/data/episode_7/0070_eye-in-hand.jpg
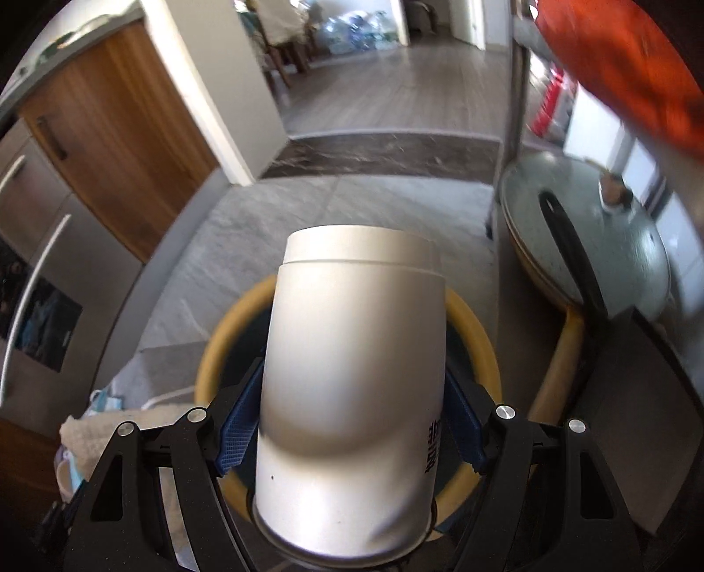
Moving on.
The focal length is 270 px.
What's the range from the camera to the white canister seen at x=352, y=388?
7.9 cm.
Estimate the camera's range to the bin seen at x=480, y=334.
18.7 cm.
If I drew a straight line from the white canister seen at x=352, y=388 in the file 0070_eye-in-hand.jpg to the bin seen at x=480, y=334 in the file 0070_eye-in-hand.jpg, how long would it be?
14.5 cm.
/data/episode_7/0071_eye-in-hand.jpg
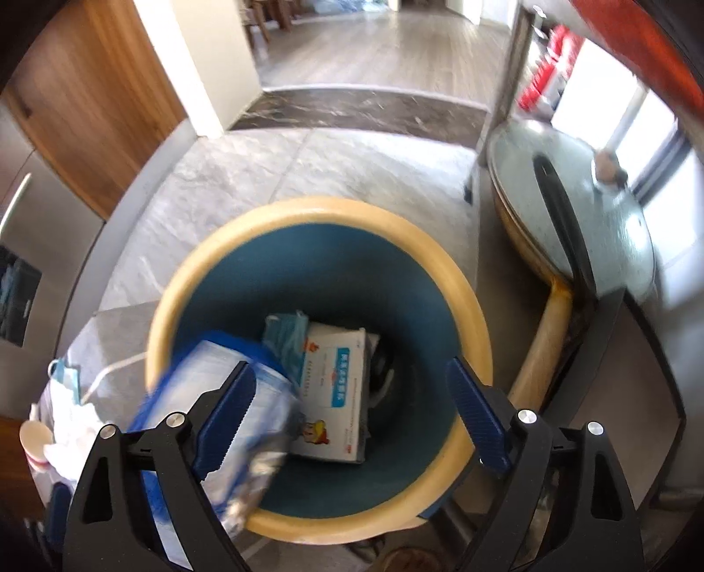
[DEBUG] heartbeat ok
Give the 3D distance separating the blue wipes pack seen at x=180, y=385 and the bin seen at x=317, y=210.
17.1 cm.
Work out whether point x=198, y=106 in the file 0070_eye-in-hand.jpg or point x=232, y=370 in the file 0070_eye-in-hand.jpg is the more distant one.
Point x=198, y=106 in the file 0070_eye-in-hand.jpg.
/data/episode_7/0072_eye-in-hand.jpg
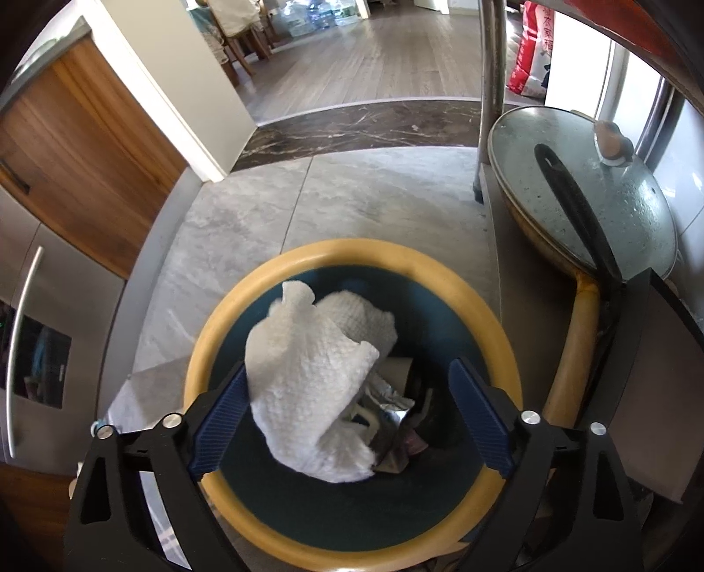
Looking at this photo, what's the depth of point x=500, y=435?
6.4 cm.
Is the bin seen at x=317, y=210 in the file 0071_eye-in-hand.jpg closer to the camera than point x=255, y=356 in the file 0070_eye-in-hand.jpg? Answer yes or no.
Yes.
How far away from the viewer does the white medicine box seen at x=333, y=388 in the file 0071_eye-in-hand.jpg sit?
23.7 cm.
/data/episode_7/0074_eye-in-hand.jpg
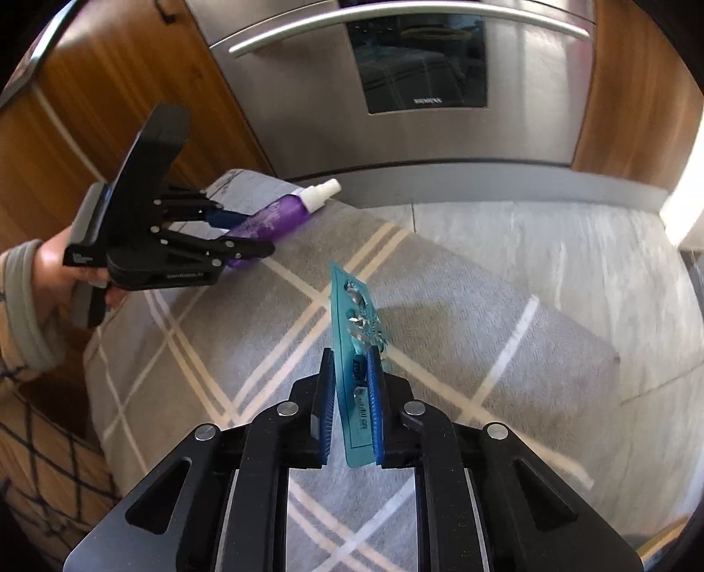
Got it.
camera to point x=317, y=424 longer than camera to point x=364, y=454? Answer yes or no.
No.
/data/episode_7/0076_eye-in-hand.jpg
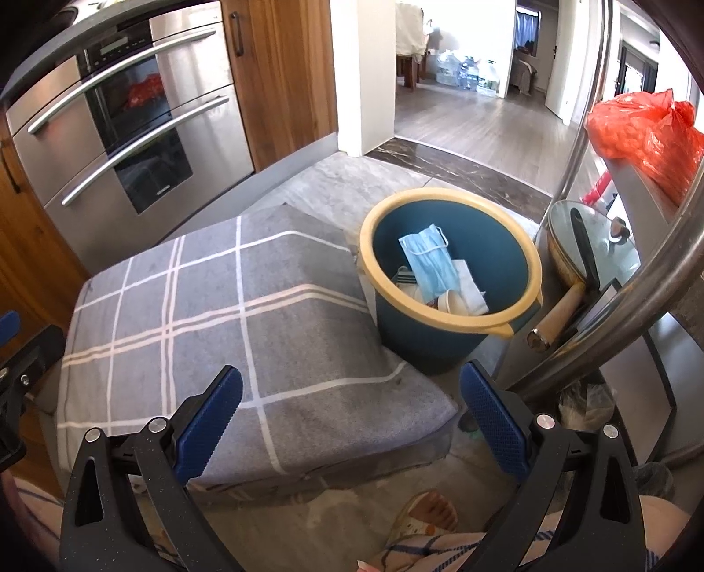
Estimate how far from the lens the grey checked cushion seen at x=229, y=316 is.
31.8 cm.
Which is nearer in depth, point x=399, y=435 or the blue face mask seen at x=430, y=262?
Point x=399, y=435.
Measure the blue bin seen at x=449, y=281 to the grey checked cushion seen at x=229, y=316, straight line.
31.9 cm.
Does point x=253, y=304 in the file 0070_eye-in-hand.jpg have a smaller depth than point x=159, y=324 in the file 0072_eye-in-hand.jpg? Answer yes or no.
Yes.
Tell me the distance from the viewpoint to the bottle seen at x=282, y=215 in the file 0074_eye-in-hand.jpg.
23.0 cm.
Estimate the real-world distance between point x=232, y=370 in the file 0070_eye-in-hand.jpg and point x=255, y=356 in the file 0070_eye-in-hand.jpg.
3.4 cm.
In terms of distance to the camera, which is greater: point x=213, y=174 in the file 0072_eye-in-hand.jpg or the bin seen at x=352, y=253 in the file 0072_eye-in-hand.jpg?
Point x=213, y=174 in the file 0072_eye-in-hand.jpg.
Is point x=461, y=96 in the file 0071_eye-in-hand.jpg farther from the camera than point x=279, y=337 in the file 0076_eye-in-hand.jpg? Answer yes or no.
Yes.
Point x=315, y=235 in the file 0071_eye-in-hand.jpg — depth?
22.5 cm.
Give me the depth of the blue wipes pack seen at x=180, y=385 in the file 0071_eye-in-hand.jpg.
15.9 cm.
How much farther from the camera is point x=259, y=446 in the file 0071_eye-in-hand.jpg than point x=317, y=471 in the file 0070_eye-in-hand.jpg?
8.4 cm.
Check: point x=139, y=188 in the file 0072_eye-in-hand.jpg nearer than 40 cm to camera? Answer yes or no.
No.
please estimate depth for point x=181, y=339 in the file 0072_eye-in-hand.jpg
54.8 cm.
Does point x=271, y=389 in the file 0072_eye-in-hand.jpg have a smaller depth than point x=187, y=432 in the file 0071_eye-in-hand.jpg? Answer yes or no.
No.
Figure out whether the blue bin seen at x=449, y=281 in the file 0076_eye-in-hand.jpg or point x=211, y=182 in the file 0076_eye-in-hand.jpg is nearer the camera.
The blue bin seen at x=449, y=281 in the file 0076_eye-in-hand.jpg.
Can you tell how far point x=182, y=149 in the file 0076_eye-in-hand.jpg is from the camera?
53.2 cm.
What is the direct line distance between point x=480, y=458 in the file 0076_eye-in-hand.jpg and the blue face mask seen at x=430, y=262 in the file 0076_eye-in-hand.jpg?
36.9 cm.
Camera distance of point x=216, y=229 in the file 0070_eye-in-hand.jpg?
75.8 cm.
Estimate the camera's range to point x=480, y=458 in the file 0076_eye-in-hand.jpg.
38.7 cm.
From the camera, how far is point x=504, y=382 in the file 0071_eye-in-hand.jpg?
26.9 cm.
